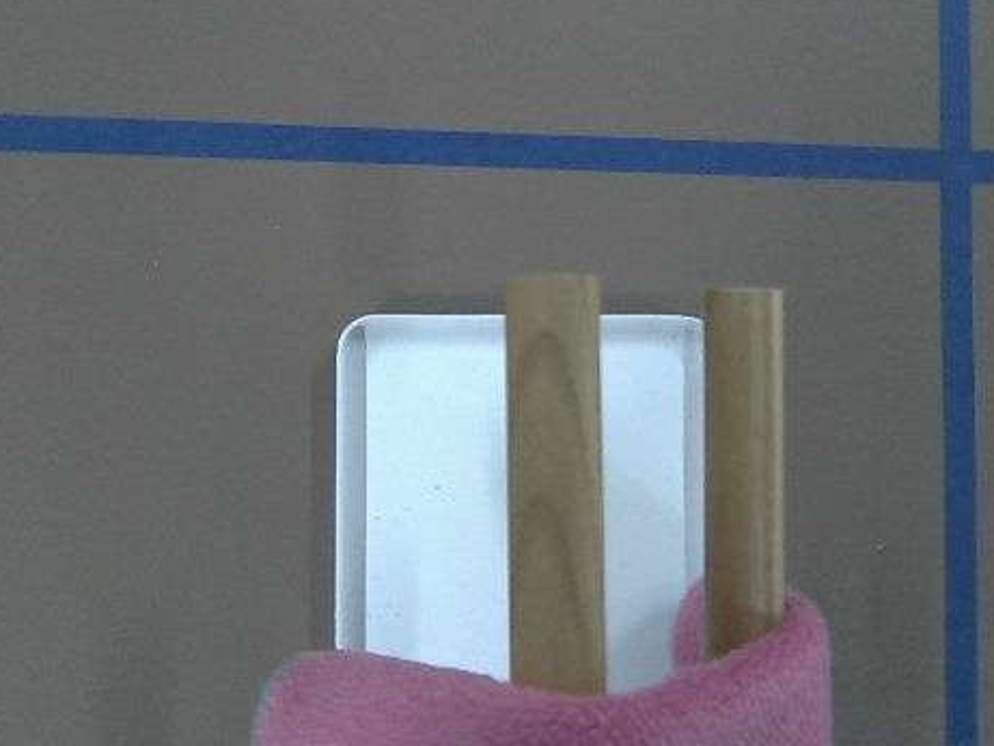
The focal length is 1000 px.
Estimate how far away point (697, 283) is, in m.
0.29
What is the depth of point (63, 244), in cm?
27.0
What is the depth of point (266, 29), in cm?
27.9
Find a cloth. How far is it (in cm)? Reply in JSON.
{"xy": [371, 744], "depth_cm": 15.1}
